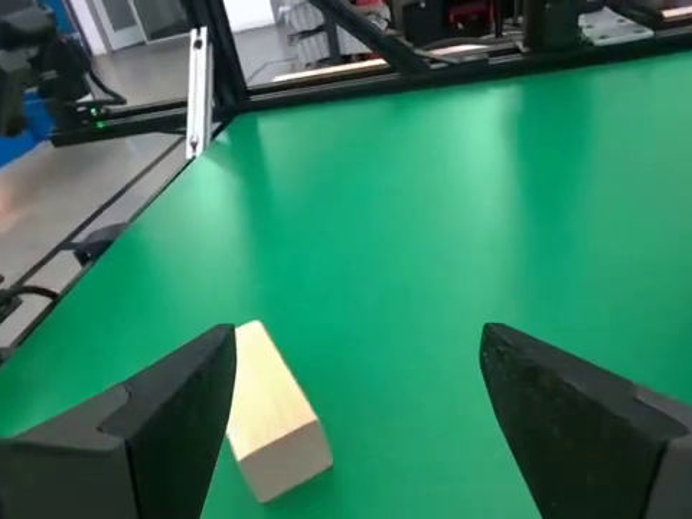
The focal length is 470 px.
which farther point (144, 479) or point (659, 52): point (659, 52)
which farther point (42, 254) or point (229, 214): point (42, 254)
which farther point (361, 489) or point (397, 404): point (397, 404)
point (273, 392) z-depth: 16.1 cm
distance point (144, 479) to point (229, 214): 29.2 cm
